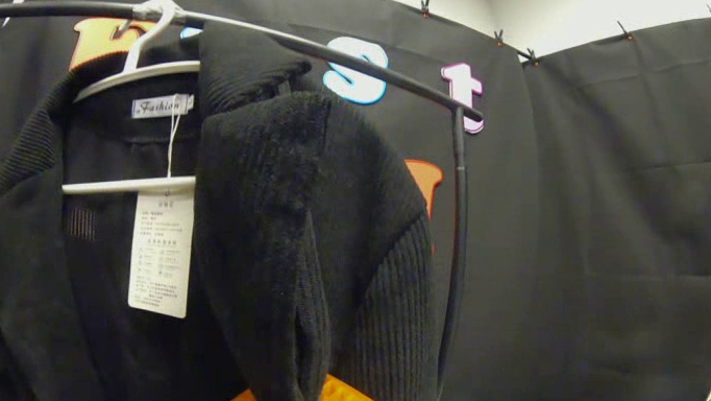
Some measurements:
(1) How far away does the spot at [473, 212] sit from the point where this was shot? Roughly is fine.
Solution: The spot at [473, 212] sits about 104cm away.
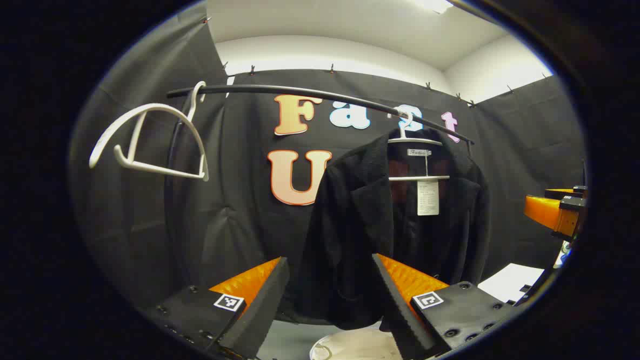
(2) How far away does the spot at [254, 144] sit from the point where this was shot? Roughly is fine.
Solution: The spot at [254, 144] sits about 91cm away.
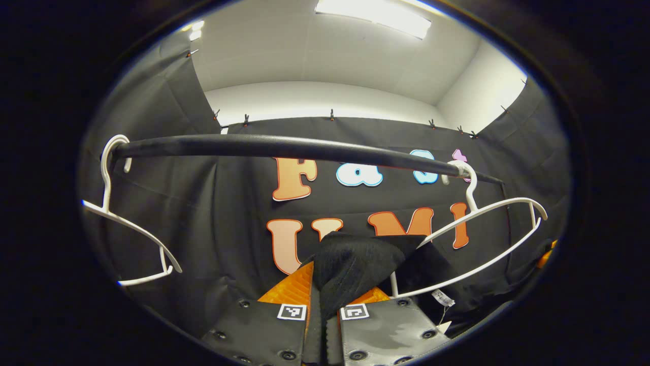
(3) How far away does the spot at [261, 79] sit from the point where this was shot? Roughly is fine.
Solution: The spot at [261, 79] sits about 149cm away.
